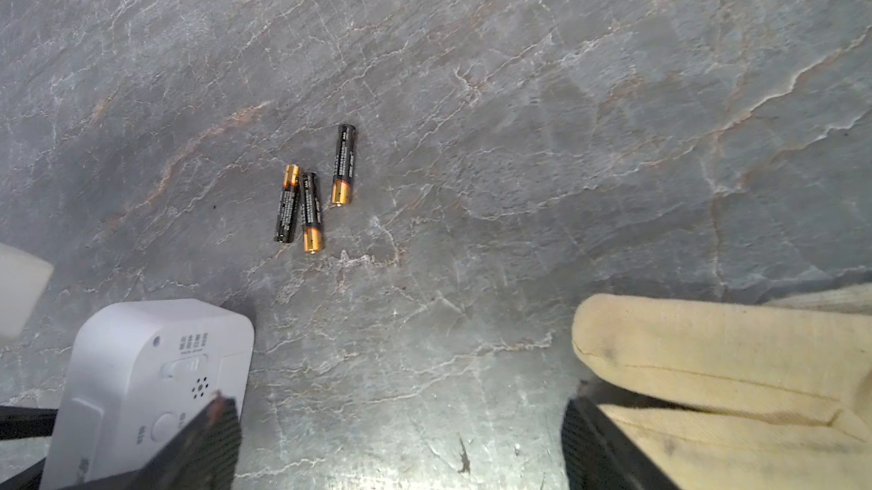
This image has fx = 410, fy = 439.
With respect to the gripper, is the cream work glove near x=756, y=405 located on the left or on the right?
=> Right
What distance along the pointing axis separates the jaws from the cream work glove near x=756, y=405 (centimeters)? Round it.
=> 3 cm
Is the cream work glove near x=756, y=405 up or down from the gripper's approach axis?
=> Down
